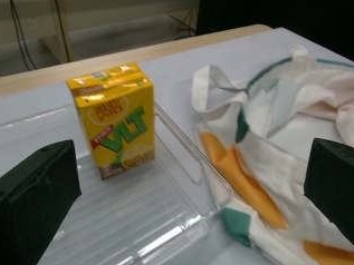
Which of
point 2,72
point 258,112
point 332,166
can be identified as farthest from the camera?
point 2,72

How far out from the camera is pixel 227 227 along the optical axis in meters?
0.230

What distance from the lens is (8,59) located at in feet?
4.372

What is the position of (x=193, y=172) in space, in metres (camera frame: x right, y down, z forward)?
(0.020, 0.047, 0.289)

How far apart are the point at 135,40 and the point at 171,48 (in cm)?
146.9

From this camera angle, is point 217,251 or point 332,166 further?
point 217,251

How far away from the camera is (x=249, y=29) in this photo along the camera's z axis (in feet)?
2.145

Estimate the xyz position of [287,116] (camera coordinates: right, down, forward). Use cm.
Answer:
(15.9, -2.3, 35.4)

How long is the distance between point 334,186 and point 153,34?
6.657 ft

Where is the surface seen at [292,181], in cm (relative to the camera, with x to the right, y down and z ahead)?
(10.6, 4.5, 22.7)

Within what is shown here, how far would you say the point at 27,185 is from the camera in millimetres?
64

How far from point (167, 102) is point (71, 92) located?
0.195 metres

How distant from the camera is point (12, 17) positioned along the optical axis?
1.106 m

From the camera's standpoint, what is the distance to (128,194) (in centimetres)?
25.7

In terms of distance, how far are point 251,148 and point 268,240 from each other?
0.083 m

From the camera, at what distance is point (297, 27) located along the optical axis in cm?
84.7

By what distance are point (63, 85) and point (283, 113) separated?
1.081 feet

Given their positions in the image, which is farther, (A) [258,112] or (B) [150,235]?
(A) [258,112]

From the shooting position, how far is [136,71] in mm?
215

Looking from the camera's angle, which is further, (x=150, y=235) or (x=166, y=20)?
(x=166, y=20)

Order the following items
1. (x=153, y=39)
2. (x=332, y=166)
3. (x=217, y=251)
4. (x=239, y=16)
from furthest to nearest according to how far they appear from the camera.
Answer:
(x=153, y=39), (x=239, y=16), (x=217, y=251), (x=332, y=166)

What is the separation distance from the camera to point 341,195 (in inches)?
3.04

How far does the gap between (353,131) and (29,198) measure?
37.6 centimetres
